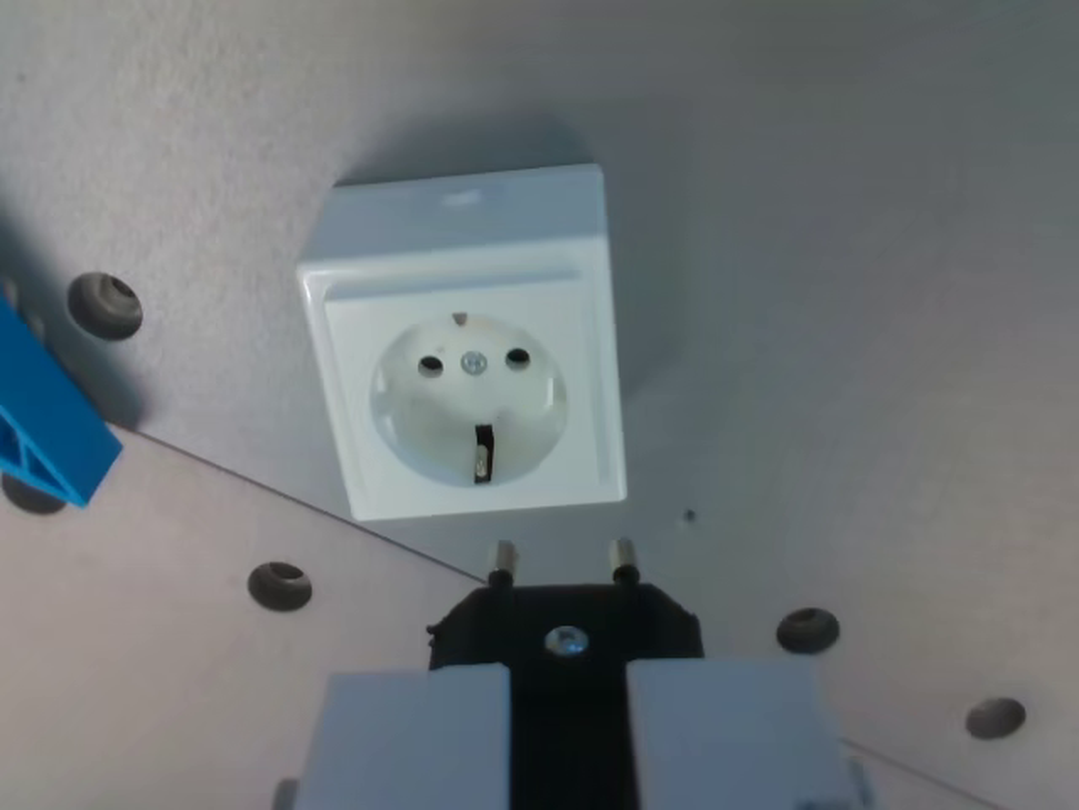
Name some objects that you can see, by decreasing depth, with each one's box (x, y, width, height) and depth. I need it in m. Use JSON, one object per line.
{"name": "blue plastic part", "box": [0, 299, 121, 207], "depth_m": 0.242}
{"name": "white power socket", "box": [298, 165, 327, 356], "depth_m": 0.216}

